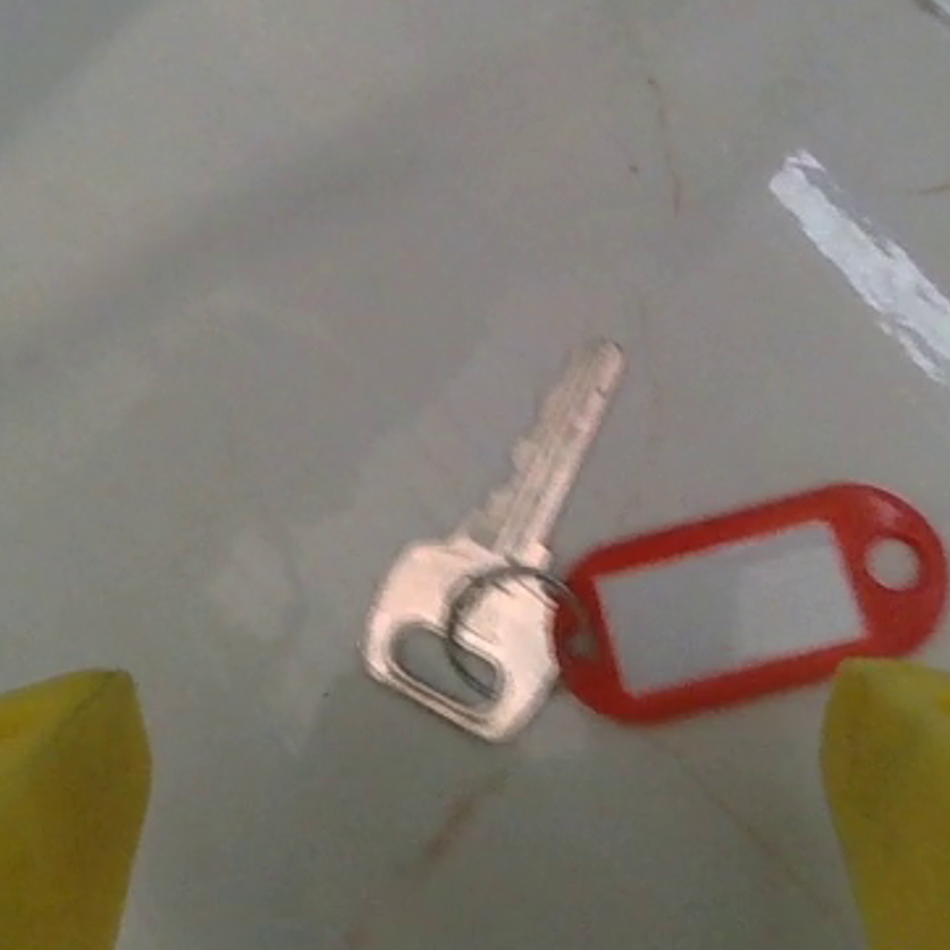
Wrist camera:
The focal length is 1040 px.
How far away from the viewer does the red plastic key tag at (x=741, y=604) sit (cm)?
=> Around 12.7 centimeters.
What gripper opening do I need for the red plastic key tag at (x=741, y=604) (cm)?
=> roughly 2.1 centimeters
Measure the red plastic key tag at (x=741, y=604) for me, longest side. (in cm)
=> Probably 4.8 centimeters.
